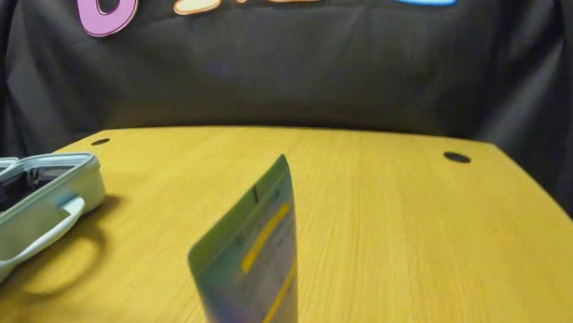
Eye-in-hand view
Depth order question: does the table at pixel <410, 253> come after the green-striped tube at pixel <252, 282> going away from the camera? Yes
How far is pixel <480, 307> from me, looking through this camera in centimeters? 18.6 cm
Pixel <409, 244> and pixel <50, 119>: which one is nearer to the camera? Pixel <409, 244>
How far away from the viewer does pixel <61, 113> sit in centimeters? 83.0 cm
